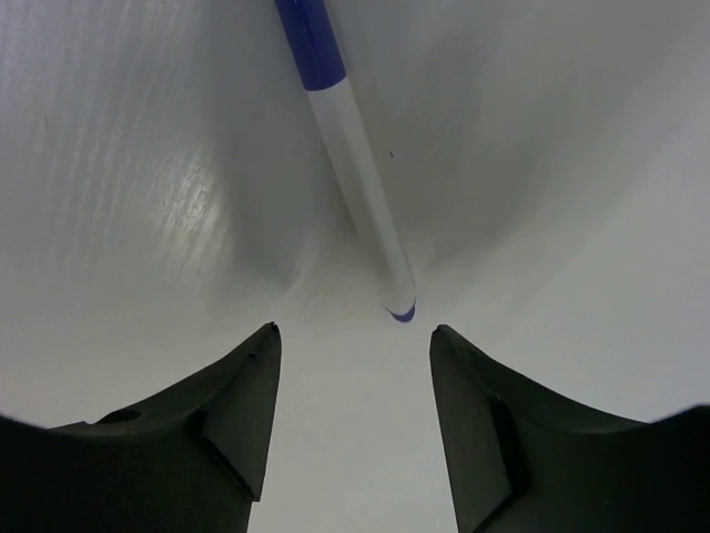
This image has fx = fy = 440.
Query: What's the distance from my viewpoint to the point at x=60, y=362? In centimeters, please. Digits only.
Result: 16.9
Query: Give the depth of the point at x=165, y=160 relative to the camera. In centimeters, please. Digits only.
Result: 13.5
Query: What's the 3D distance the point at x=60, y=362 to the point at x=165, y=160? In centimeters, please. Digits only.
Result: 9.7
Query: In terms of distance to the camera, which is greater: the point at x=537, y=504 or the point at x=302, y=424?
Result: point at x=302, y=424
